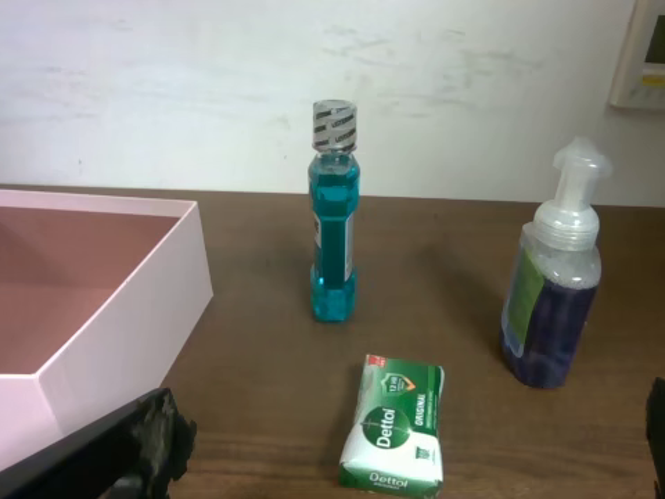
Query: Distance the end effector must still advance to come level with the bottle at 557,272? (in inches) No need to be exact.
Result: 7 in.
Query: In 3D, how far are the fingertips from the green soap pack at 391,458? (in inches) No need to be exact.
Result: 7 in.
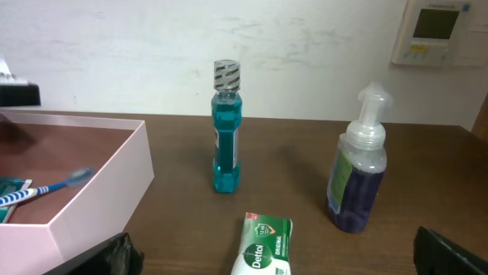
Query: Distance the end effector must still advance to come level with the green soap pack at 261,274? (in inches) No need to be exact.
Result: 4 in.
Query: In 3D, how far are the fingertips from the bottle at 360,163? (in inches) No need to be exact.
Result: 9 in.
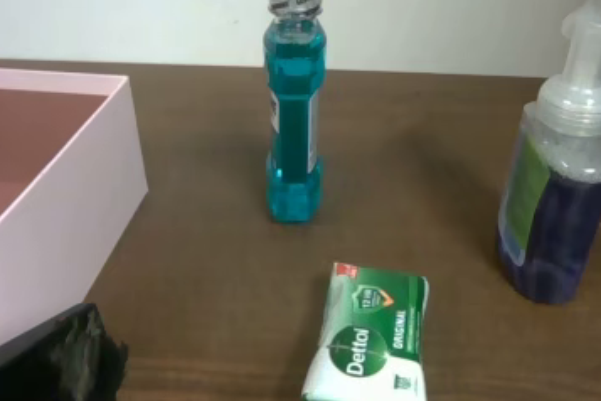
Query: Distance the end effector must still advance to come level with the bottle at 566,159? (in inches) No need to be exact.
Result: 8 in.
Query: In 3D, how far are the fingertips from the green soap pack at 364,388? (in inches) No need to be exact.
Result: 7 in.
